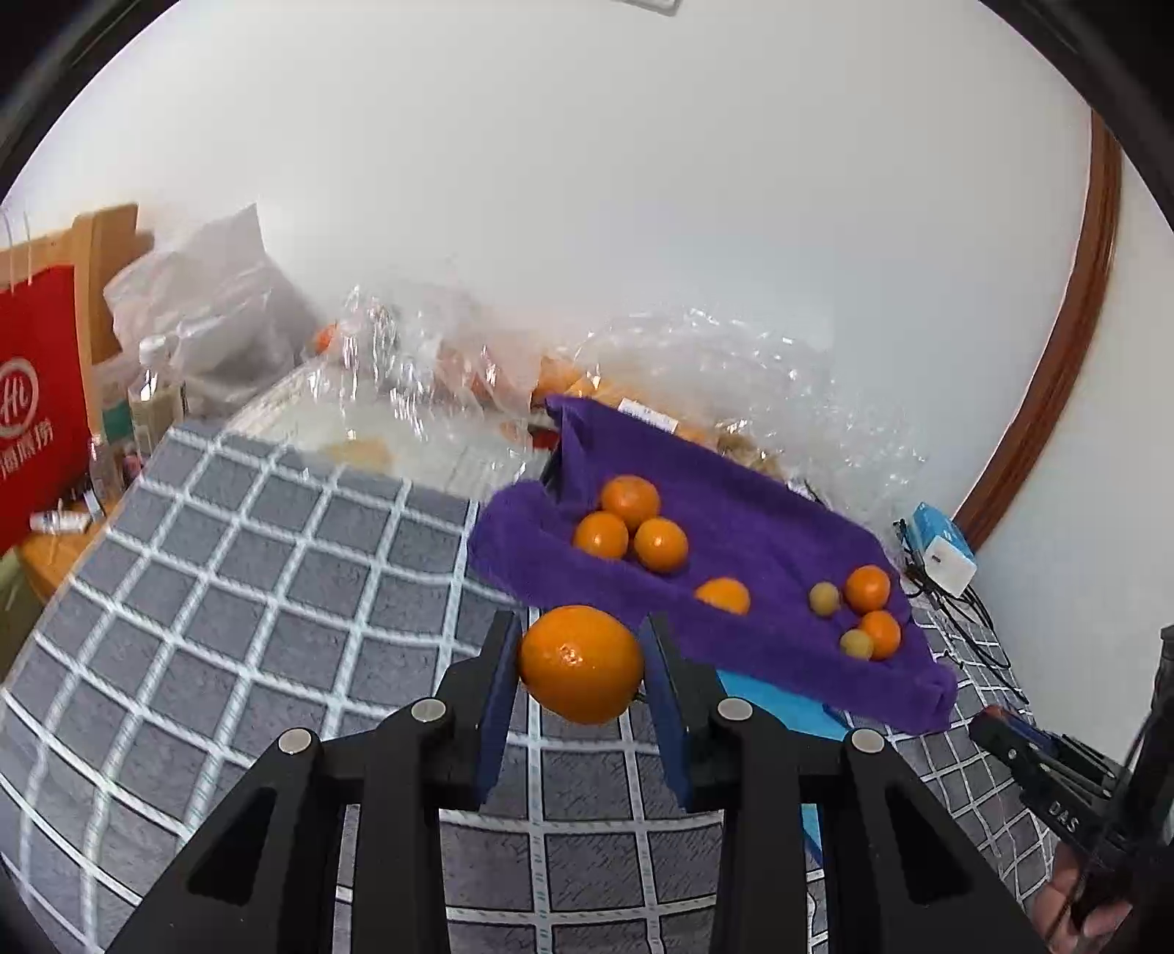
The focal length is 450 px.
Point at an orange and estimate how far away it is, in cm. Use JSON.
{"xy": [580, 664], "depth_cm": 9.8}
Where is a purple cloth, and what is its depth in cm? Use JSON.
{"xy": [748, 528], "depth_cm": 37.4}
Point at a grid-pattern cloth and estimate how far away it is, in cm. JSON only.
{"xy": [258, 591], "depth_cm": 17.3}
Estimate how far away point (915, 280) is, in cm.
41.0
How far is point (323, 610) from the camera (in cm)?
18.3
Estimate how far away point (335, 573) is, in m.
0.20
